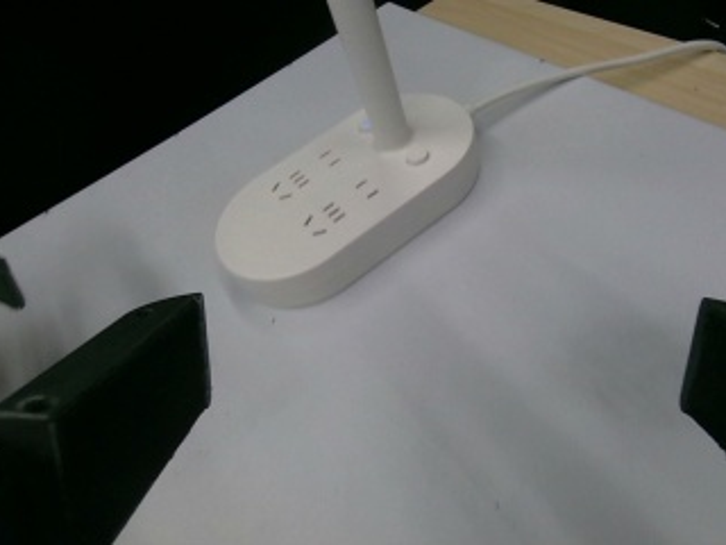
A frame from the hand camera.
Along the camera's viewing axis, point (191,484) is 24.7 cm out.
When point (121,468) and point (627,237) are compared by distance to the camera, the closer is point (121,468).
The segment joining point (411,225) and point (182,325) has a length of 21.8 cm.
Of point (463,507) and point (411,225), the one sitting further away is point (411,225).
